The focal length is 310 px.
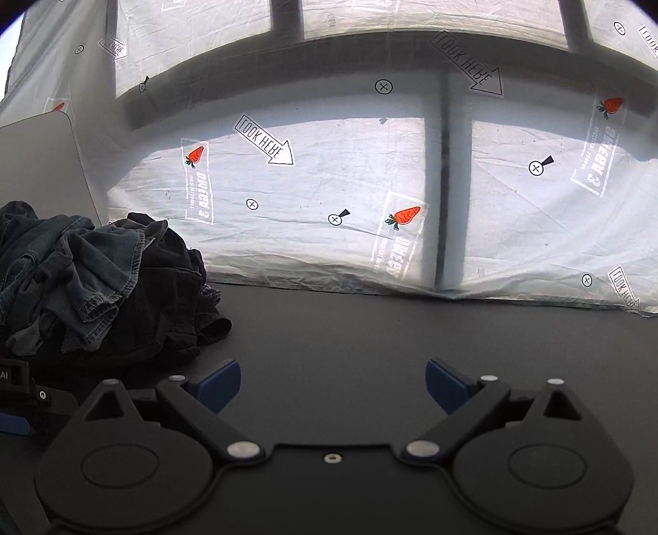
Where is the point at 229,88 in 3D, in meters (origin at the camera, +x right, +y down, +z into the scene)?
(-0.210, -0.395, 0.487)

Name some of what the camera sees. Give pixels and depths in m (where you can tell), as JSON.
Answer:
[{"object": "white sheet", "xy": [329, 205], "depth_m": 0.580}, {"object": "light panel", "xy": [41, 164]}]

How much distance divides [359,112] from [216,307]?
1.515 ft

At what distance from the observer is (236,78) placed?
473 millimetres

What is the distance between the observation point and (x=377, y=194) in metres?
0.543

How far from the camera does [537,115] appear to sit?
36.2cm

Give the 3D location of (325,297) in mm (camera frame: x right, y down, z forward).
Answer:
(-17, 24, 585)

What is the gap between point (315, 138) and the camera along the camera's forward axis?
20.19 inches

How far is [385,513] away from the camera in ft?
0.127

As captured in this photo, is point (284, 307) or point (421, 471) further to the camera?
point (284, 307)

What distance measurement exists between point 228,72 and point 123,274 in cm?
43.3

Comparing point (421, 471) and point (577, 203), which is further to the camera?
point (577, 203)

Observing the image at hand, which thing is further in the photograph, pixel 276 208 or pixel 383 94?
pixel 276 208

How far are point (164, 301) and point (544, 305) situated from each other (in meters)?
0.699

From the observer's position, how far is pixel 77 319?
13.13 inches

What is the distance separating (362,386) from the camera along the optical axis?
38.7 cm

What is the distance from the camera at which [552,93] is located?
1.081 feet

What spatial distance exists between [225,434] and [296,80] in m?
0.570
